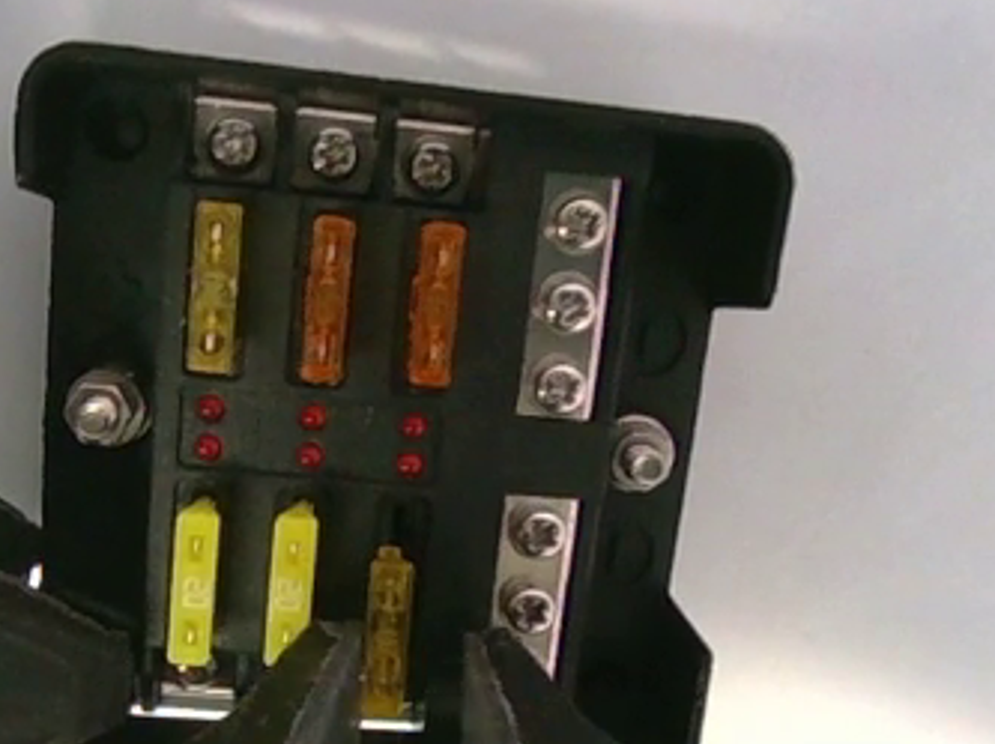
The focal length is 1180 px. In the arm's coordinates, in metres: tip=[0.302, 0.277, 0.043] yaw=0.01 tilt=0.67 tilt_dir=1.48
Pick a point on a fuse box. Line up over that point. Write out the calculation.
Fuse box: at (363, 354)
Going straight down, the gripper lands at: (384, 648)
Offset right in the picture ≈ -0.003 m
Offset up in the picture ≈ 0.037 m
Picture right, in the arm's axes = (cos(yaw), sin(yaw)) = (cos(0.01), sin(0.01)) = (1.000, 0.010)
Picture up, in the arm's axes = (-sin(yaw), cos(yaw)) = (-0.010, 1.000)
Move = offset right × picture right + offset up × picture up = -0.003 × (1.000, 0.010) + 0.037 × (-0.010, 1.000) = (-0.003, 0.037) m
Target = tip + move = (0.302, 0.277) + (-0.003, 0.037) = (0.299, 0.314) m
Length of the move = √((-0.003)² + 0.037²) = 0.037 m
Lined up before moving (within 0.02 m)? 0.037 ≥ 0.02, so no
